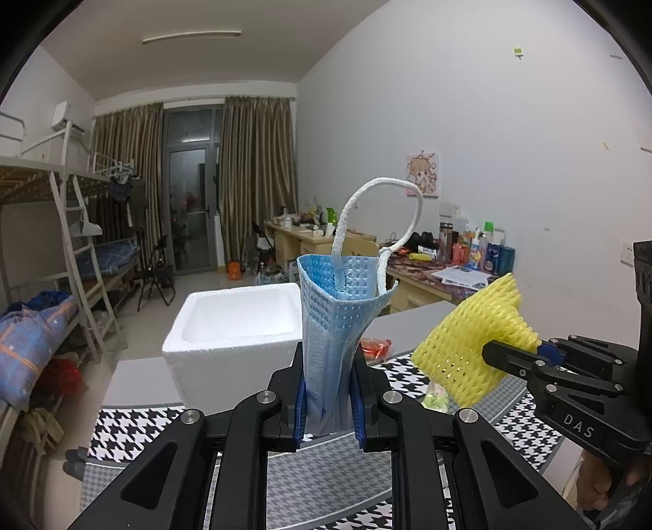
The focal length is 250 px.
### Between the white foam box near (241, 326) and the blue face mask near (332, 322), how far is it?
Roughly 35.6 centimeters

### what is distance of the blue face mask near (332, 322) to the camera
Roughly 6.6 centimeters

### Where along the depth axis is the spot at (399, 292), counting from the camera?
Roughly 111.8 centimeters

